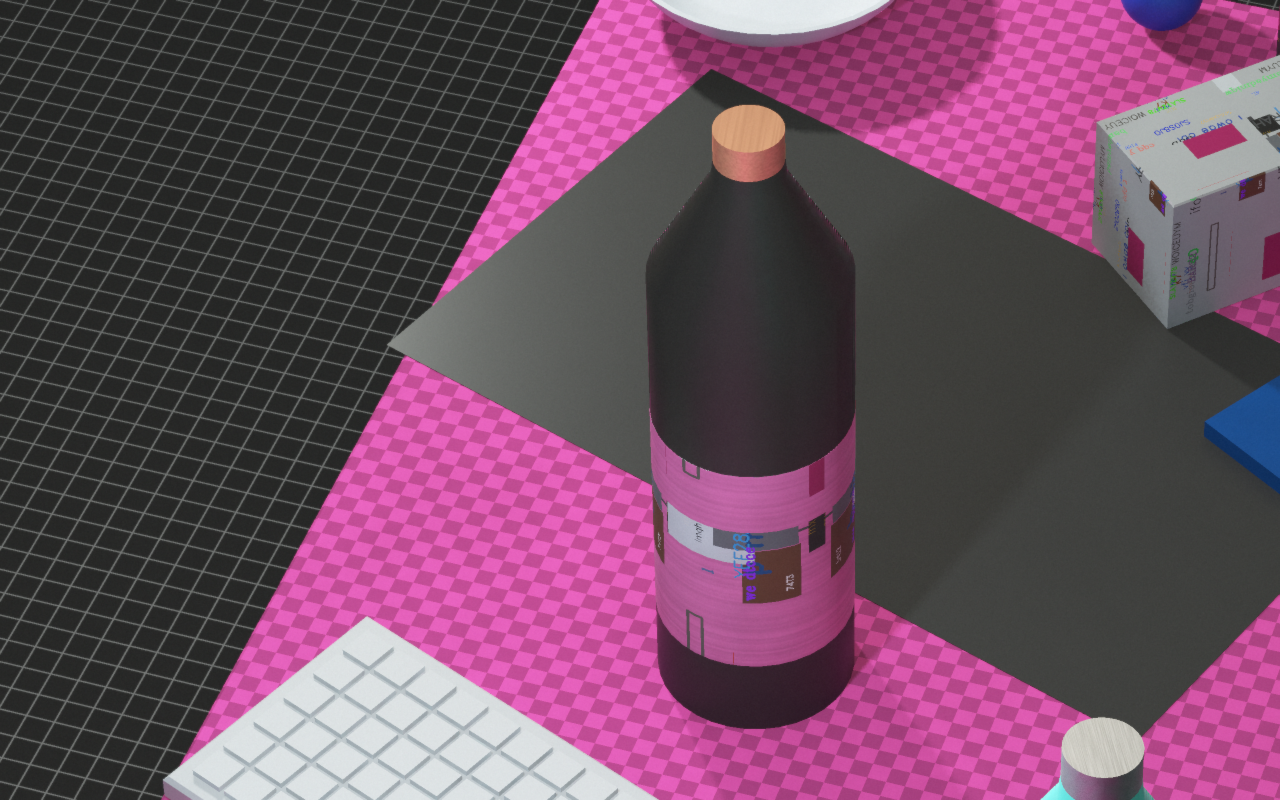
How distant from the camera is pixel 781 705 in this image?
2.469 m

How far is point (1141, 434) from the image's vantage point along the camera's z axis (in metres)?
2.607

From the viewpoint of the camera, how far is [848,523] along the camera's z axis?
7.965 ft

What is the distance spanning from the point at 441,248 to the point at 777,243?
1.787m

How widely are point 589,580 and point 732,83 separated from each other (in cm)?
35.3

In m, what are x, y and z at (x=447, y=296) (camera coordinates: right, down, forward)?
(-0.092, -0.050, 2.688)

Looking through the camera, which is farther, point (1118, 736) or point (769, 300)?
point (769, 300)

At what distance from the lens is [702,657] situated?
245.6cm

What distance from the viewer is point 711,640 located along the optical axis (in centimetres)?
244.5

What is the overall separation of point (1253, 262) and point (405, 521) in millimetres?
423

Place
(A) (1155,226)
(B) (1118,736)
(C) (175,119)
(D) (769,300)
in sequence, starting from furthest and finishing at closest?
(C) (175,119)
(A) (1155,226)
(D) (769,300)
(B) (1118,736)

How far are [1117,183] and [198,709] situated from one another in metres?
1.257

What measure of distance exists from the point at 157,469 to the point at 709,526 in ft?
5.149

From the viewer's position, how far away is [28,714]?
3.754 metres

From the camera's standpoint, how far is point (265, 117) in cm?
419.6

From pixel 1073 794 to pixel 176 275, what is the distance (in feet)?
6.889

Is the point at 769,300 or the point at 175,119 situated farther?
the point at 175,119

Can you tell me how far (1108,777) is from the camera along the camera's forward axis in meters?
2.029

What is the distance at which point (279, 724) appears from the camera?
2.463m

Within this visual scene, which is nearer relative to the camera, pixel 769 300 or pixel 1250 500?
pixel 769 300

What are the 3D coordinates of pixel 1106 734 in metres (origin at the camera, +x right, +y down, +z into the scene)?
(0.170, 0.122, 2.045)

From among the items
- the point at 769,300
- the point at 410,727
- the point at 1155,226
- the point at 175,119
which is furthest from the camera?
the point at 175,119

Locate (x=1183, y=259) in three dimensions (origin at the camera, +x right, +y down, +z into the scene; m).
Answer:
(0.255, -0.066, 2.631)
